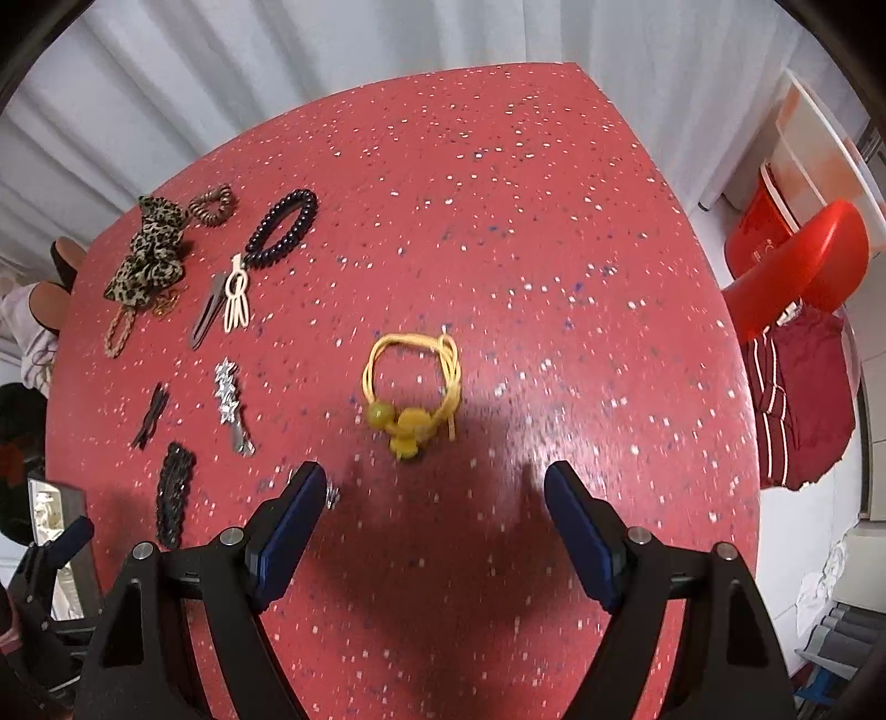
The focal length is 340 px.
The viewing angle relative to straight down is 19°.
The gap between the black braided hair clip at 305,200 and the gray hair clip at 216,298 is 1.7 centimetres.
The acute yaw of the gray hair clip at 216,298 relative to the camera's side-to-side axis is 61°.
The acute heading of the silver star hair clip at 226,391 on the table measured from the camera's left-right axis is 66°.
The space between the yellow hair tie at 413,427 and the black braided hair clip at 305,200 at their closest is 9.9 centimetres.
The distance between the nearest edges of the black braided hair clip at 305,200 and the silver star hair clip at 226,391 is 6.3 centimetres.
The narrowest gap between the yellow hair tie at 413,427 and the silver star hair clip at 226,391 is 7.5 centimetres.
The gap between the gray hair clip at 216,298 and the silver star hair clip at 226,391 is 3.6 centimetres.
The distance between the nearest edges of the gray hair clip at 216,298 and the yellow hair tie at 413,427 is 12.9 centimetres.
